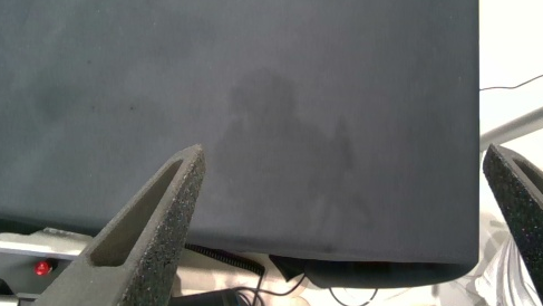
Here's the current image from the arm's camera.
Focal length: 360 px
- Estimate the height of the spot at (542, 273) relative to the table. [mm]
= 270
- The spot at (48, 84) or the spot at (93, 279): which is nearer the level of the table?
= spot at (48, 84)
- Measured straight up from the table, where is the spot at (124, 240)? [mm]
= 255
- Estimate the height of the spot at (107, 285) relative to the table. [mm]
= 268
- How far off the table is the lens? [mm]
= 351
